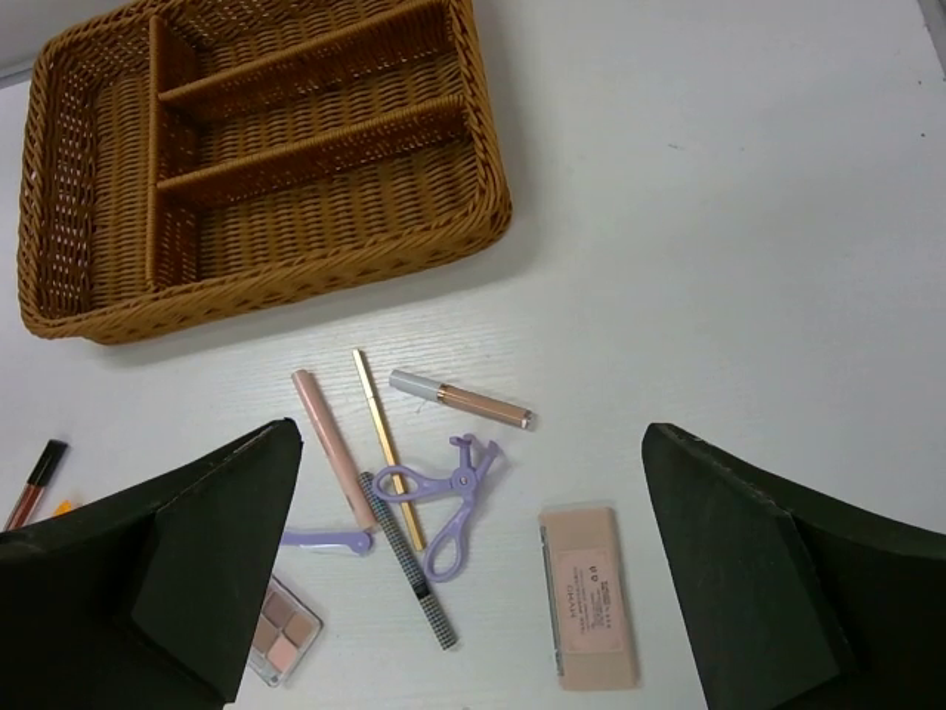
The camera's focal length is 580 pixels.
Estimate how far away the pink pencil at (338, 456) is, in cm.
43.8
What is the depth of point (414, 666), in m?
0.38
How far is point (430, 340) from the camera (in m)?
0.43
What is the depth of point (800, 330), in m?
0.37
